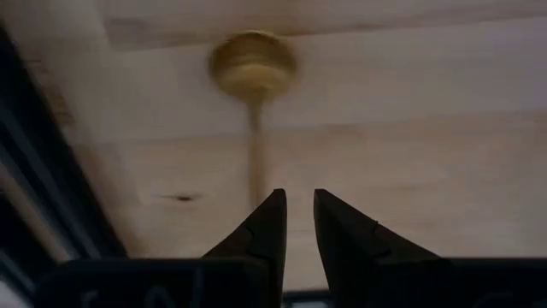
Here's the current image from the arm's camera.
Measure the sideways offset of the handle at column 256, row 154 from the jaws. [mm]
Left: 23 millimeters.
Measure the sideways offset of the gold spoon at column 253, row 69 from the jaws. [mm]
Left: 21 millimeters.
